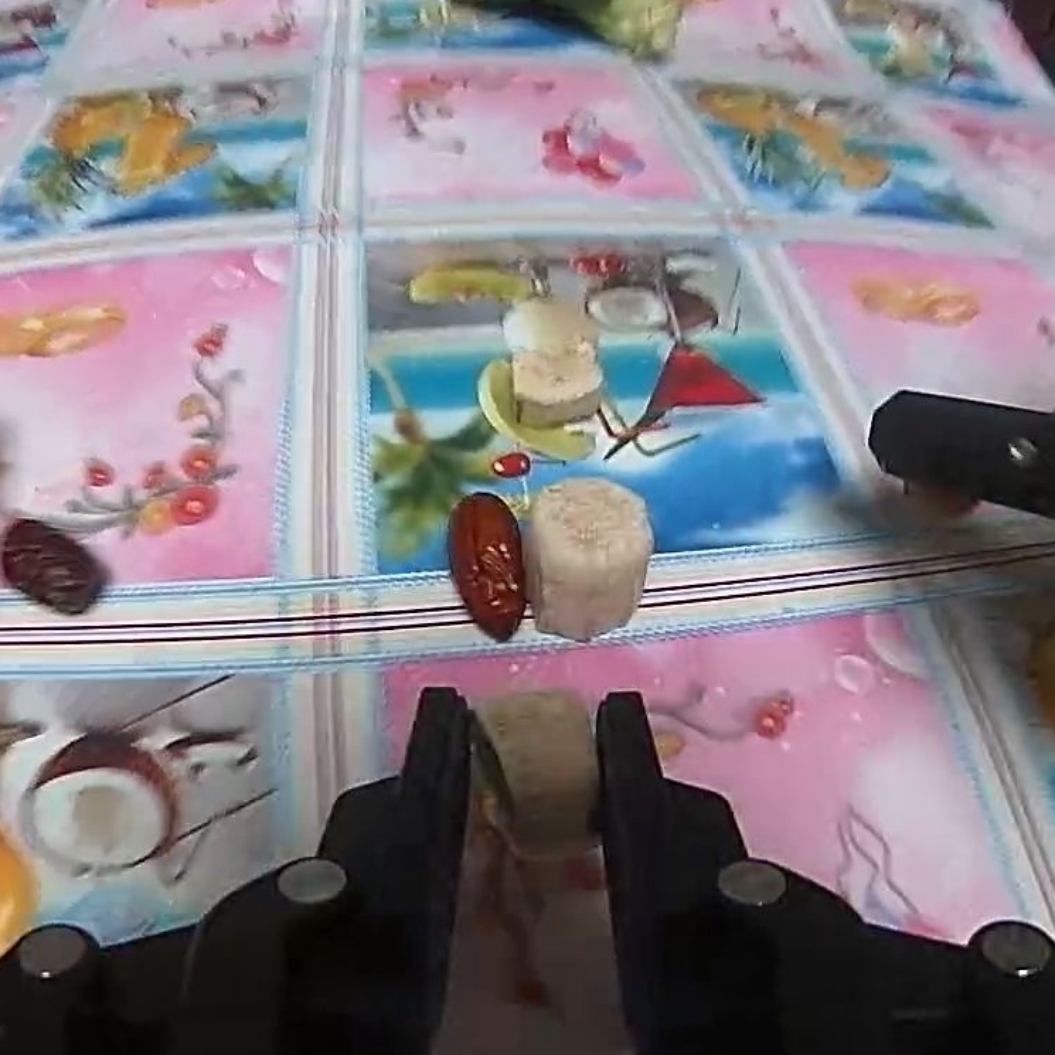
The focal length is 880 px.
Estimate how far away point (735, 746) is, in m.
0.171
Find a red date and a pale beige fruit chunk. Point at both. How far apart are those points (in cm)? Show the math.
Red date: pixel (489, 564), depth ≈ 17.9 cm
Pale beige fruit chunk: pixel (538, 775), depth ≈ 11.8 cm
Offset across the image ≈ 2.6 cm
Depth offset = 17.9 - 11.8 = 6.1 cm
Distance = sqrt(offset across the image^2 + depth offset^2) = sqrt(2.6^2 + 6.1^2) = 6.6 cm
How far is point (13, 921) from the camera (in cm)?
12.9
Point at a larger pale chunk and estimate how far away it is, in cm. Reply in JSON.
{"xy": [592, 557], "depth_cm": 16.8}
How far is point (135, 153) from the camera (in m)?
0.303
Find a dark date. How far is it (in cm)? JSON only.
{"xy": [50, 567], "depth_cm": 16.5}
